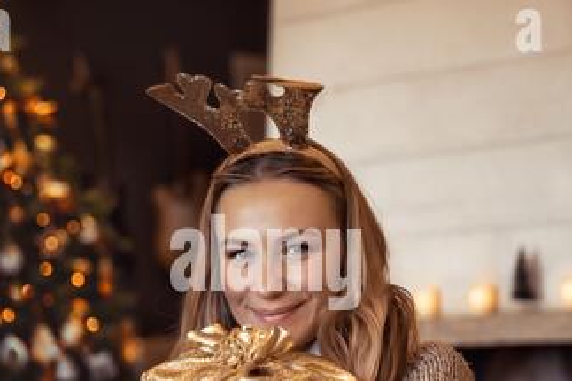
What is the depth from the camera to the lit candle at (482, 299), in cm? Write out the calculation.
Edge pixels: (483, 283), (483, 315)
True size across the view ≈ 10.4 cm
Size in the image = 315 − 283 = 32 px
Focal length ≈ 1260 px
Distance from the camera = focal length × true size / size in the image = 1260 × 10.4 / 32 = 409.5 cm
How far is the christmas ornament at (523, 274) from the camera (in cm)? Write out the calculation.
Edge pixels: (519, 248), (529, 301)
True size across the view ≈ 16.9 cm
Size in the image = √((529 − 519)² + (301 − 248)²) = 54 px
Distance from the camera = focal length × true size / size in the image = 1260 × 16.9 / 54 = 394.3 cm
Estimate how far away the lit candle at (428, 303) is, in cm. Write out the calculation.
Edge pixels: (429, 286), (429, 320)
True size across the view ≈ 11.1 cm
Size in the image = 320 − 286 = 34 px
Distance from the camera = focal length × true size / size in the image = 1260 × 11.1 / 34 = 411.4 cm
